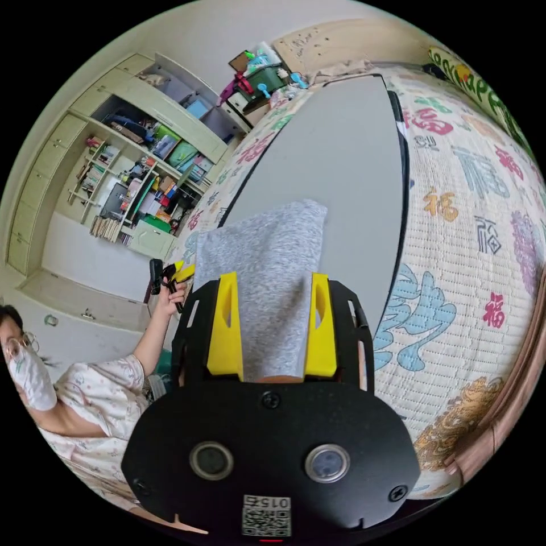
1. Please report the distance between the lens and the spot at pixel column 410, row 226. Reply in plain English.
From the viewpoint of this photo, the spot at pixel column 410, row 226 is 0.235 m away.
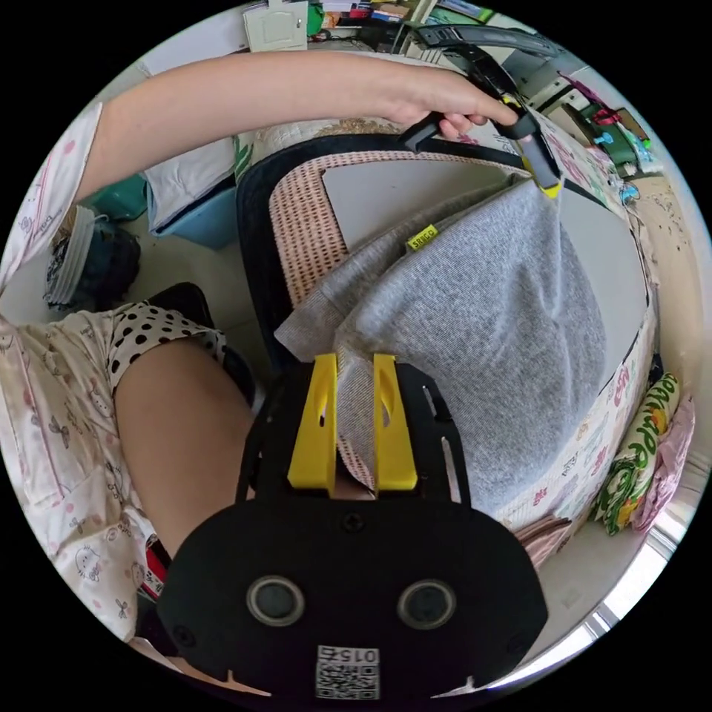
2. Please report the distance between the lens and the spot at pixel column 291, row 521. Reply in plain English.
From the viewpoint of this photo, the spot at pixel column 291, row 521 is 0.044 m away.
